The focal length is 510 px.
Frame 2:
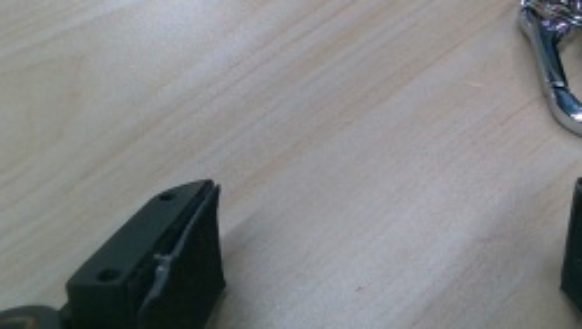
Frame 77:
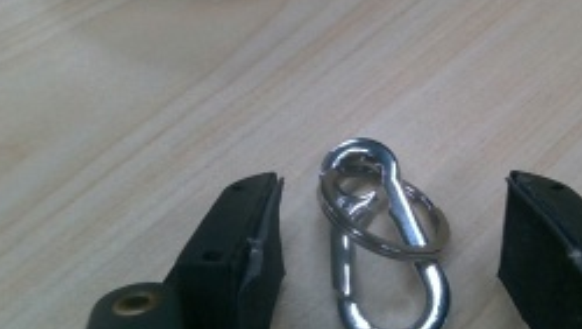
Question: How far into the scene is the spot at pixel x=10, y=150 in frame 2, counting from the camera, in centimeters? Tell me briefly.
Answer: Depth: 12.9 cm.

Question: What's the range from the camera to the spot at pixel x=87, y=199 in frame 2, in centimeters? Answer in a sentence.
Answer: The depth is 12.1 cm.

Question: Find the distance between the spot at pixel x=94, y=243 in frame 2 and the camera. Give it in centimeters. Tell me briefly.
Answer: About 11.5 cm from the camera.

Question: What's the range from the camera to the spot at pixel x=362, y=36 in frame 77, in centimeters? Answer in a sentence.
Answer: I'd say 14.3 cm.

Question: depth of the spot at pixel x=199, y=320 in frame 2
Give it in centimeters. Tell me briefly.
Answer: Around 8.2 cm.

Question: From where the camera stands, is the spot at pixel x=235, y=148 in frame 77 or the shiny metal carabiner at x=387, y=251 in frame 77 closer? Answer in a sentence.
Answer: The shiny metal carabiner at x=387, y=251 in frame 77 is closer.

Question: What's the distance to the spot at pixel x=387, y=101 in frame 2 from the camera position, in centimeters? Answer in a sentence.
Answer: I'd estimate 12.8 cm.

